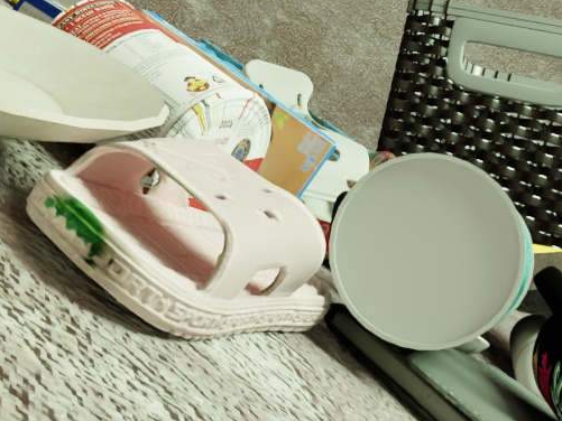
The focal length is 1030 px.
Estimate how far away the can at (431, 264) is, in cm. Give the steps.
Edges: (328, 251), (533, 252)
Real span ≈ 11.7 cm
Span in the image = √((533 − 328)² + (252 − 251)²) = 205 px
Distance = focal length × real span / span in the image = 1030 × 11.7 / 205 = 58.8 cm
